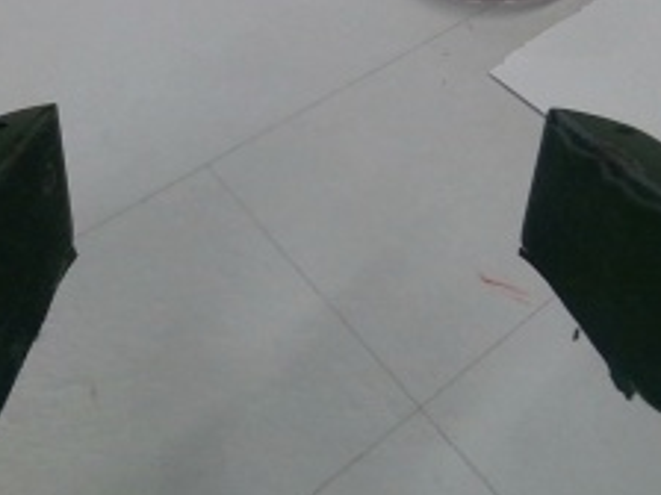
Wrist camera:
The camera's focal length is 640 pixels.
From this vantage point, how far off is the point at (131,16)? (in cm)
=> approx. 22.6 centimetres
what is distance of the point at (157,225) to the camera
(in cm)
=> approx. 18.0 centimetres
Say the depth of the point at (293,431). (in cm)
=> approx. 15.3 centimetres
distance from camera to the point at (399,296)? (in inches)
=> approx. 6.9 inches
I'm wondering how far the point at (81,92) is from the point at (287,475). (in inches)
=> approx. 5.5 inches
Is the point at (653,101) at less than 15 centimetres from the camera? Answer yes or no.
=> no
